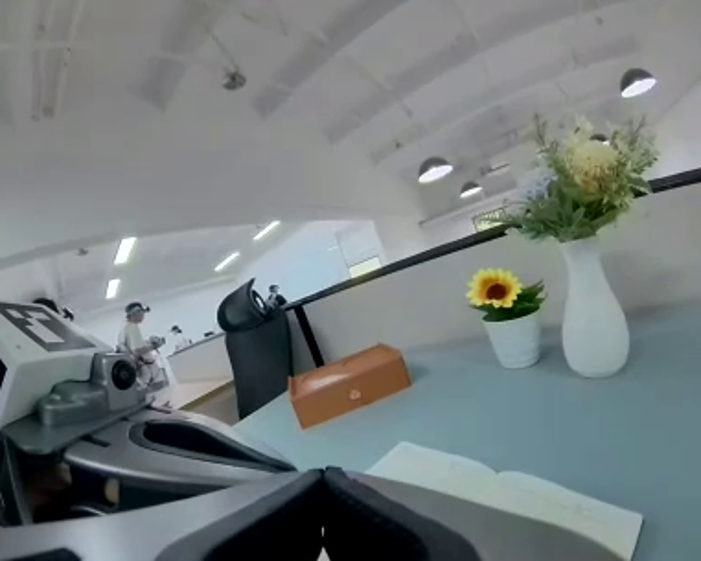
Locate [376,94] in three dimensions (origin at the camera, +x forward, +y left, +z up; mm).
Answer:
(3843, -404, 2733)

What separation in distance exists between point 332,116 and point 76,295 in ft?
17.16

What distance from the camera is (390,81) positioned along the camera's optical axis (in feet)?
12.03

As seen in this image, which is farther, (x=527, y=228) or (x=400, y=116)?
(x=400, y=116)

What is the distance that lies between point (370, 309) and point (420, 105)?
4471 mm

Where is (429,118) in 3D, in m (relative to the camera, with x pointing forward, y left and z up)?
(4.437, -1.328, 2.729)

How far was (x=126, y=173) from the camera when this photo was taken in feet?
6.91

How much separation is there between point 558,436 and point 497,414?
0.322ft

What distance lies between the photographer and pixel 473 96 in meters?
4.16

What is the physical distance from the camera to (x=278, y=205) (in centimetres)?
351.2

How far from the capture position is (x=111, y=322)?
13.494 ft

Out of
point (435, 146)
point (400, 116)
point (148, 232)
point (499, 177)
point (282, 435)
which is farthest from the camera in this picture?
point (499, 177)

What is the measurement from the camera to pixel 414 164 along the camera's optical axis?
5335mm

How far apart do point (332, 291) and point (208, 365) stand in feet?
3.52

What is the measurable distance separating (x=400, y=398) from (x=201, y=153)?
329.3cm

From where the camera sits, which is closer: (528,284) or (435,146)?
(528,284)

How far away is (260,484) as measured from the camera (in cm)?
7.5

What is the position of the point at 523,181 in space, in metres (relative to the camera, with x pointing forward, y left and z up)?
(0.368, -0.245, 0.148)

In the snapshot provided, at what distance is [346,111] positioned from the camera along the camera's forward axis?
3954 mm

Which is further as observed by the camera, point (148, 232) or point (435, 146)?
point (435, 146)

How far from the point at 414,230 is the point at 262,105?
375.3cm

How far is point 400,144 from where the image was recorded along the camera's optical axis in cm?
480.5

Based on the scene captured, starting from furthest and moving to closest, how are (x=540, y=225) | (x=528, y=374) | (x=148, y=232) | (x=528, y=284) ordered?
(x=148, y=232) → (x=528, y=284) → (x=528, y=374) → (x=540, y=225)
